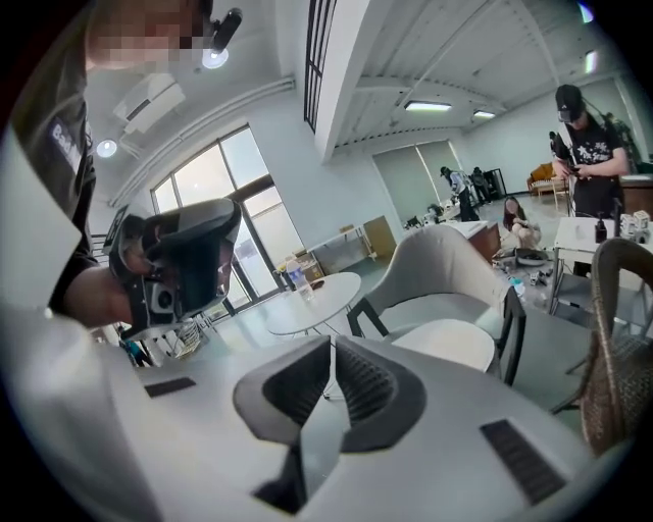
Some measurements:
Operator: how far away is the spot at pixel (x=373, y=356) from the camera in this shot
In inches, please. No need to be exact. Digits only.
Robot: 3
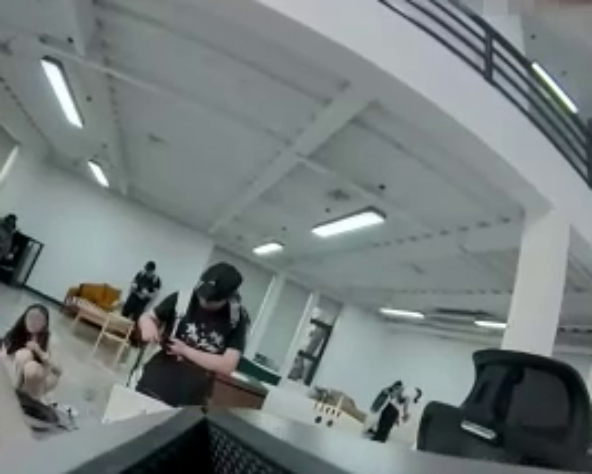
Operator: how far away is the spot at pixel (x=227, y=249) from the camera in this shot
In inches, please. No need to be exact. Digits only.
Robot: 192
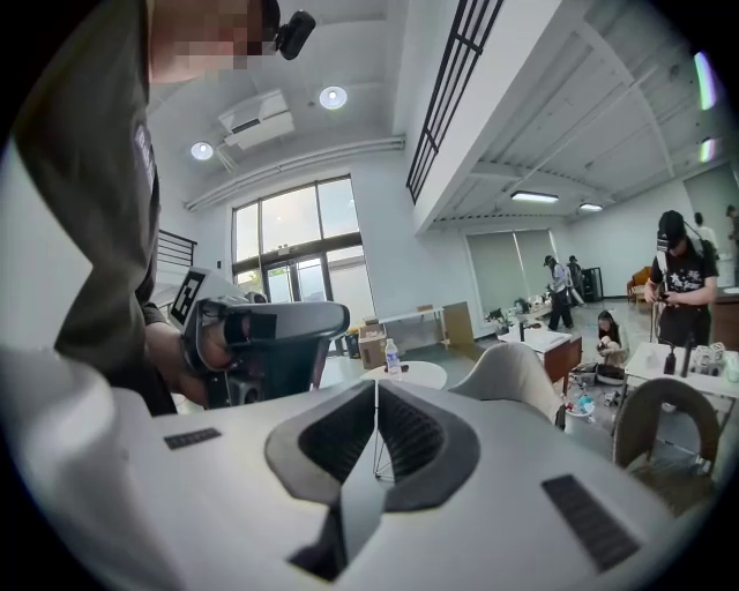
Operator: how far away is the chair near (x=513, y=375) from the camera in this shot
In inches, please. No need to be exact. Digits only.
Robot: 24
